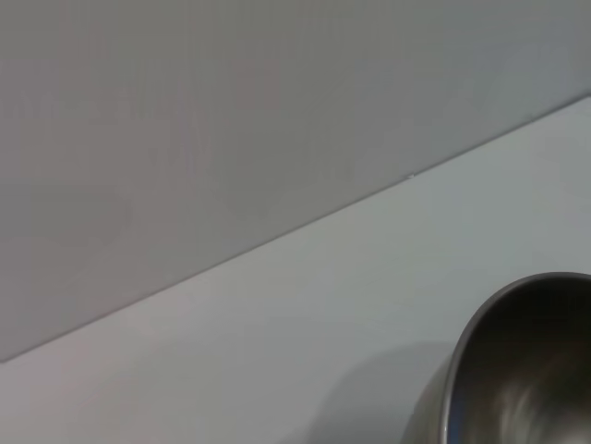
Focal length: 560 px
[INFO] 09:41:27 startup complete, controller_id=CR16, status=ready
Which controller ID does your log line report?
CR16
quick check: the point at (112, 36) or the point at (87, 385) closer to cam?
The point at (112, 36).
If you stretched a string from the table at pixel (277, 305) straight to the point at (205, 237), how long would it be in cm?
About 7.5 centimeters.
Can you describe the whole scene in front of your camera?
A plain, pale surface meets a greyer flat area along a slanting line. A rounded, hollow, metallic-looking container is partly in view at the lower right, with a soft shadow beside it. The rest of the view is empty.
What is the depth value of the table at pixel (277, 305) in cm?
About 42.4 centimeters.
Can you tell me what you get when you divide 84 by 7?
12
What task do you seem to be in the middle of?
The task isn't clear from this view, as no action can be seen.
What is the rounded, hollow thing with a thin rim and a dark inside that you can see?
A metallic-looking cup or bowl
